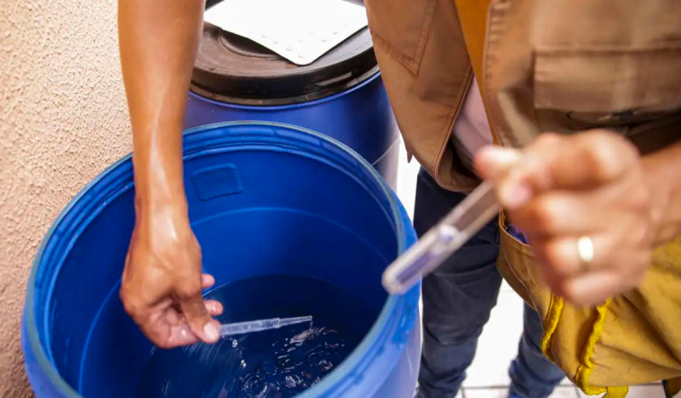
Relative to the camera, the dark blue barrel at (x=297, y=93) sits at a depth of 1.63 m.
